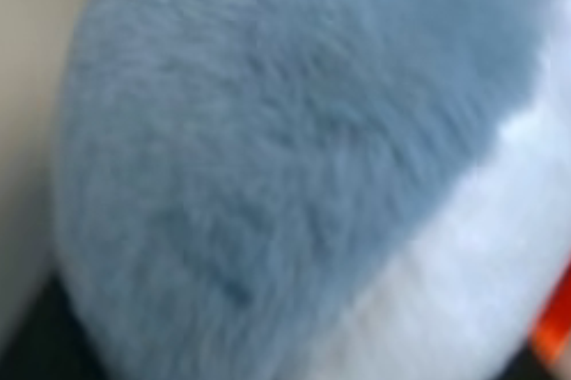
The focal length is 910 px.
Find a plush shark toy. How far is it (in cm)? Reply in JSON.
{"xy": [335, 179], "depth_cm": 8.4}
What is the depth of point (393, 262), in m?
0.083
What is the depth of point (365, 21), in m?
0.087
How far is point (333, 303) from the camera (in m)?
0.083
